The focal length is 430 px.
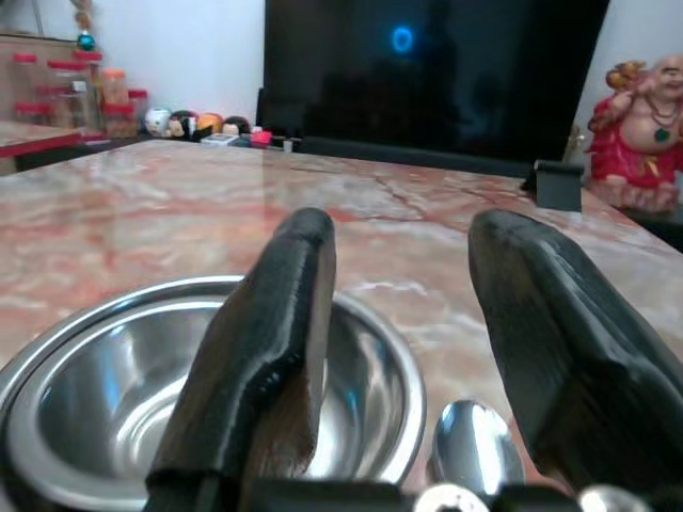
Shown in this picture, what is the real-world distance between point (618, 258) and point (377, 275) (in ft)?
0.99

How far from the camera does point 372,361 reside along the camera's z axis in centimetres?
19.9

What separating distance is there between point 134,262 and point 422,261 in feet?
0.88

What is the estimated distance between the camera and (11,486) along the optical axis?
0.13m

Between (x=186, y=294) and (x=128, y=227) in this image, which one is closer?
(x=186, y=294)

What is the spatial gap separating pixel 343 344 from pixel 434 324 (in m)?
0.12

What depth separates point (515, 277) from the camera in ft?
0.24

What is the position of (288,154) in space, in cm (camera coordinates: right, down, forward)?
(-11.5, -22.0, 95.2)

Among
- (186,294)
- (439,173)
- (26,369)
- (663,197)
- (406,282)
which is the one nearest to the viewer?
(26,369)

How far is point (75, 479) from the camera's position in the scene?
0.14 metres

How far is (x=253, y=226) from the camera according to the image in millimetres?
477

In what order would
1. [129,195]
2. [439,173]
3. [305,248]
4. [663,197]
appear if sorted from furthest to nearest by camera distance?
[663,197], [439,173], [129,195], [305,248]

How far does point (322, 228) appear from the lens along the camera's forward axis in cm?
8.3

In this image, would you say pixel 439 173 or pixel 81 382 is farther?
pixel 439 173

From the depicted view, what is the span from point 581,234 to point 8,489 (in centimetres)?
60.9

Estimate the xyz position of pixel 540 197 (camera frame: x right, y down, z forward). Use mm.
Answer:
(316, -85, 663)

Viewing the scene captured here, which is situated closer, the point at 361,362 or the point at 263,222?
the point at 361,362

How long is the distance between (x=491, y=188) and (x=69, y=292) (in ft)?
2.14

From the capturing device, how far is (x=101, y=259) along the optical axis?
1.229ft

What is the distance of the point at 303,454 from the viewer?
0.08m

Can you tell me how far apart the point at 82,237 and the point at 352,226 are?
283mm

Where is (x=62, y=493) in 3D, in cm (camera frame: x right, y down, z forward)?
(-9.0, 7.8, 13.7)

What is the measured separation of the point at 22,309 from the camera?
0.29m
